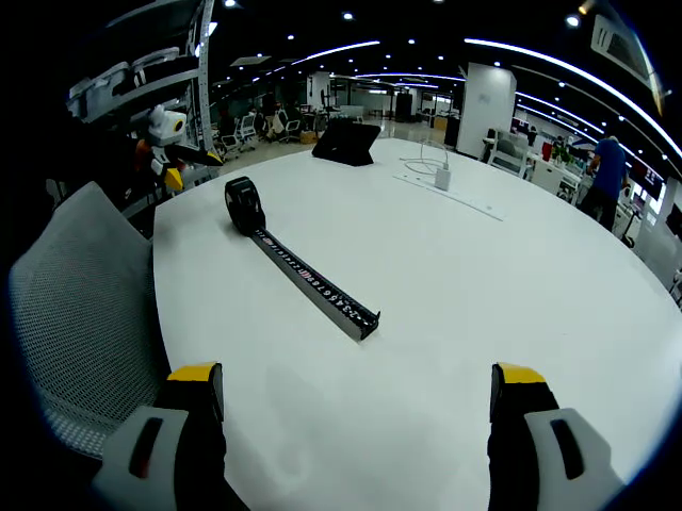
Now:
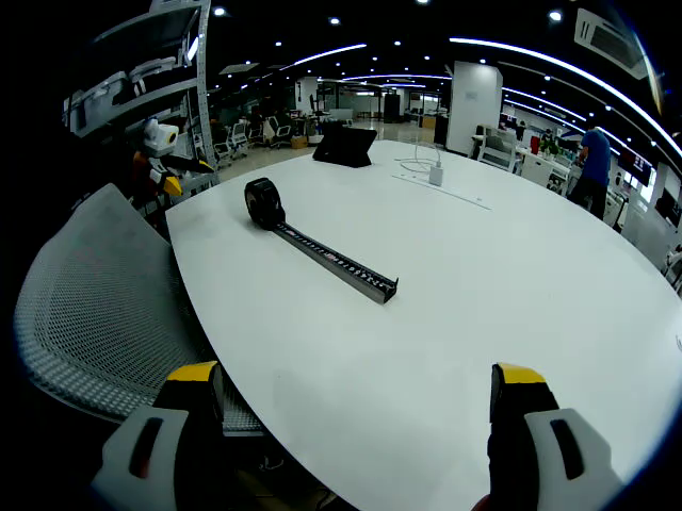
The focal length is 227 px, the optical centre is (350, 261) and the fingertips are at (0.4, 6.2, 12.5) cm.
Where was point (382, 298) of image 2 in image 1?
[359, 334]
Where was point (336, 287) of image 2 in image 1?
[309, 315]
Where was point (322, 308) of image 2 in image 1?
[288, 339]
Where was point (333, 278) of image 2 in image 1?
[306, 302]
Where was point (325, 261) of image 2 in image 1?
[300, 280]
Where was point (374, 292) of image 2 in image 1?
[350, 326]
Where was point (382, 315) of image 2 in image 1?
[357, 354]
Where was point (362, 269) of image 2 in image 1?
[339, 295]
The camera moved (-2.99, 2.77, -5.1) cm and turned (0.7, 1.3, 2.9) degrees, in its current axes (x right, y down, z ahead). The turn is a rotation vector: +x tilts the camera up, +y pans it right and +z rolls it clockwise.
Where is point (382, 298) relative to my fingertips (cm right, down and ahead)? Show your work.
Same point in image 1: (359, 334)
Lens distortion: small
Without the rotation = (359, 334) rotated by (-0.7, -1.3, -2.9) degrees = (358, 337)
Parallax in y = 337 - 298 = 39 px
Pixels from centre = 337 - 261 = 76 px
Depth = (focal length · move down - pixels from centre · move ahead) / parallax = (227 · 2.77 - 76 · (-5.1)) / 39 = (628.79 - (-387.6)) / 39 = 1016.39 / 39 = 26.1 cm
Right of the camera = (x - centre x) · depth / focal length = (382 - 350) · 26.1 / 227 = 3.7 cm
Down from the camera = (y - centre y) · depth / focal length = (298 - 261) · 26.1 / 227 = 4.3 cm
From the fingertips = (right, down, depth) - fingertips = (3.7, 4.3, 26.1) - (0.4, 6.2, 12.5) = (3.3, -1.9, 13.6) cm
Between the fingers? no
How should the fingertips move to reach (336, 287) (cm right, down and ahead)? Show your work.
Same point in image 1: (309, 315)
Lens distortion: small
Without the rotation = (309, 315) rotated by (-0.7, -1.3, -2.9) degrees = (306, 320)
Parallax in y = 320 - 287 = 33 px
Pixels from centre = 320 - 261 = 59 px
Depth = (focal length · move down - pixels from centre · move ahead) / parallax = (227 · 2.77 - 59 · (-5.1)) / 33 = (628.79 - (-300.9)) / 33 = 929.69 / 33 = 28.2 cm
Right of the camera = (x - centre x) · depth / focal length = (336 - 350) · 28.2 / 227 = -1.7 cm
Down from the camera = (y - centre y) · depth / focal length = (287 - 261) · 28.2 / 227 = 3.2 cm
From the fingertips = (right, down, depth) - fingertips = (-1.7, 3.2, 28.2) - (0.4, 6.2, 12.5) = (-2.1, -3.0, 15.7) cm
Between the fingers? no
